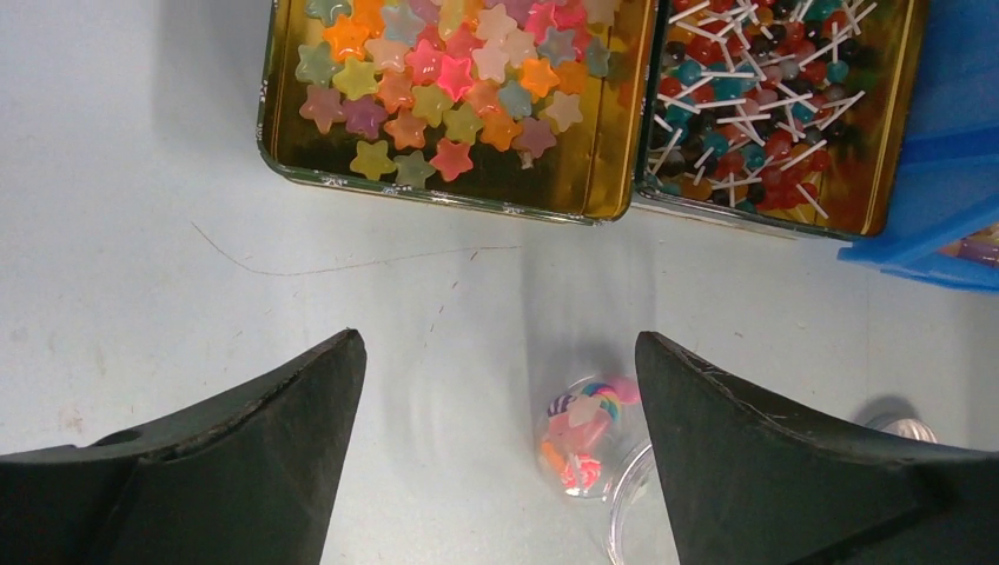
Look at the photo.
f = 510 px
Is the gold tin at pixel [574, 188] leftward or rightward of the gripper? right
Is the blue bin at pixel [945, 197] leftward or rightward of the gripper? right
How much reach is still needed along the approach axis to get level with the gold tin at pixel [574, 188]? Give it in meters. about 0.146 m
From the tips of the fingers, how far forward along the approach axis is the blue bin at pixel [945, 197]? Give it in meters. about 0.131 m
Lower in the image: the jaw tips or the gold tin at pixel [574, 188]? the jaw tips
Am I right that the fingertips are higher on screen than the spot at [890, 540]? yes
